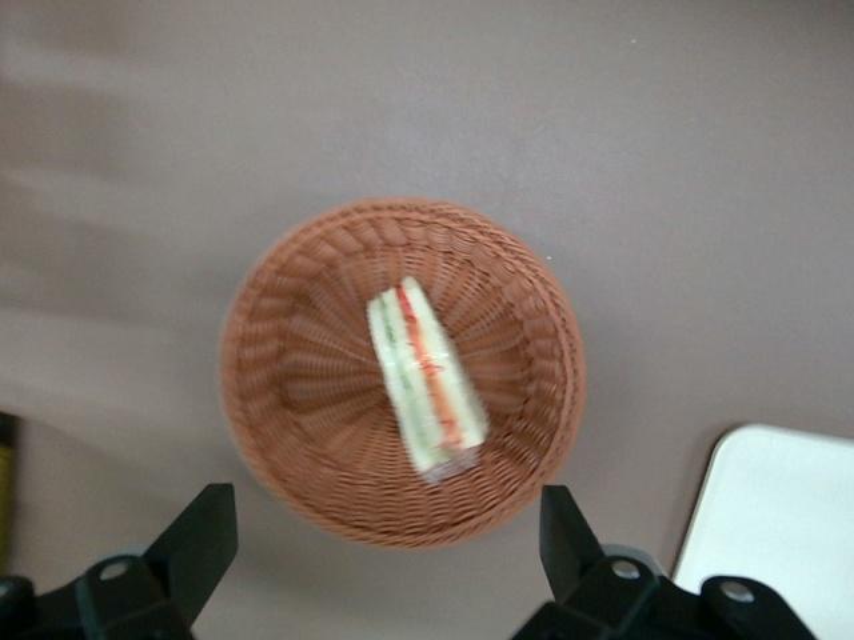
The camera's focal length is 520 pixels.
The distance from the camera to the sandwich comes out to 36.8 cm.
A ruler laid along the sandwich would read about 15.4 cm.
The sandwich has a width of 5.8 cm.
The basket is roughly 29.0 cm across.
